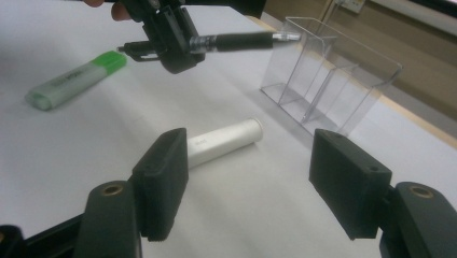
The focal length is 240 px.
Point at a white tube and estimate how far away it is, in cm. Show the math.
Position in the image: (215, 143)
Edges: (219, 129), (227, 152)
Size in pixels = √((227 - 219)² + (152 - 129)²) = 24 px
Physical size ≈ 2.3 cm
Distance = focal length × physical size / size in pixels = 240 × 2.3 / 24 = 23.0 cm
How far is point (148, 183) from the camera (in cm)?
6.7
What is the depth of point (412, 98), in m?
1.521
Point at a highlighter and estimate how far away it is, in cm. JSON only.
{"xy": [51, 94], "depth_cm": 21.5}
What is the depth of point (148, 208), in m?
0.069
